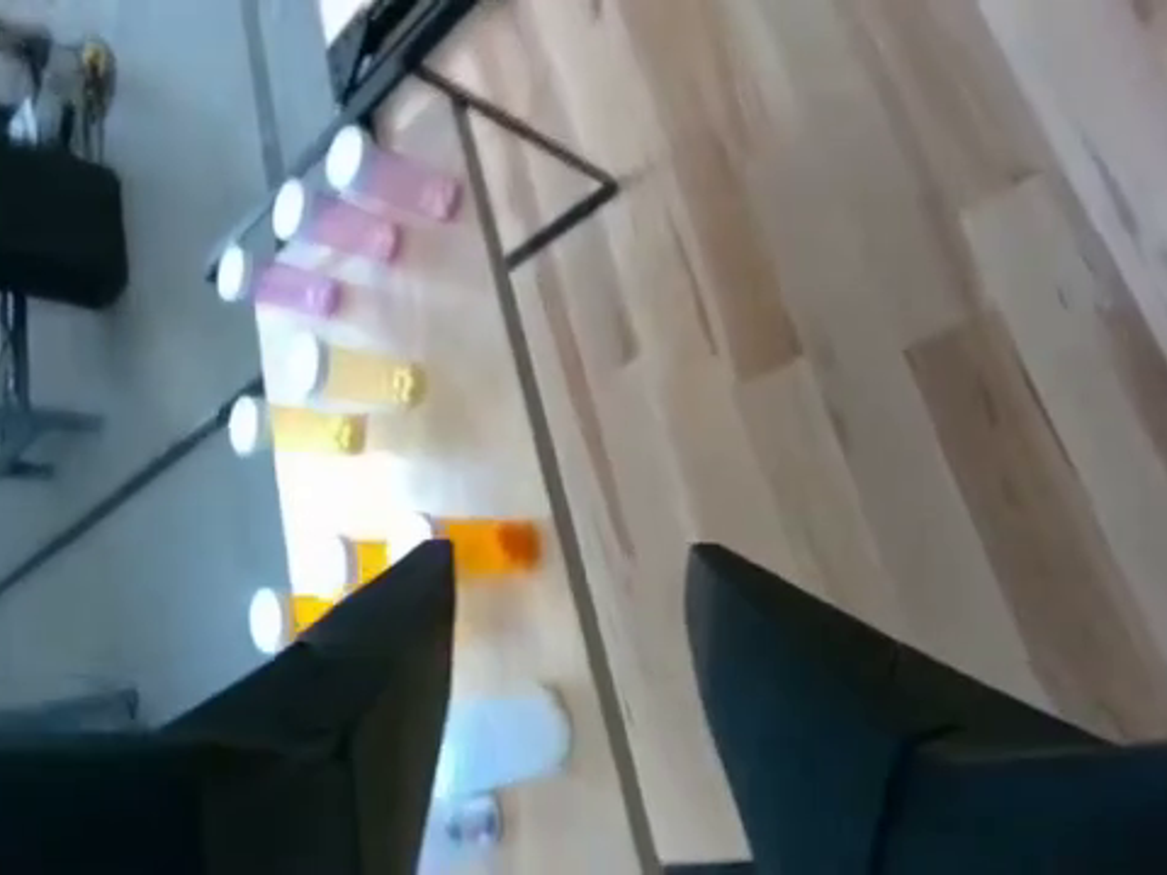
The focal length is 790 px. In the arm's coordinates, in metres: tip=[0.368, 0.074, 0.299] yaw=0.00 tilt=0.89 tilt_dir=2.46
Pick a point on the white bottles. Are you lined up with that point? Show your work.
White bottles: pixel (506, 727)
Where the gripper would land if lowered straight down: (1053, 575)
Error right in the picture ≈ -0.176 m
Error up in the picture ≈ -0.062 m
Picture right, in the arm's axes = (cos(yaw), sin(yaw)) = (cos(0.00), sin(0.00)) = (1.000, 0.000)
Picture up, in the arm's axes = (-sin(yaw), cos(yaw)) = (0.000, 1.000)
Move = error right × picture right + error up × picture up = -0.176 × (1.000, 0.000) + (-0.062) × (0.000, 1.000) = (-0.176, -0.062) m
Goal = tip + move = (0.368, 0.074) + (-0.176, -0.062) = (0.192, 0.012) m
Distance to move = √((-0.176)² + (-0.062)²) = 0.187 m
Lined up (within 0.02 m)? 0.187 ≥ 0.02, so no
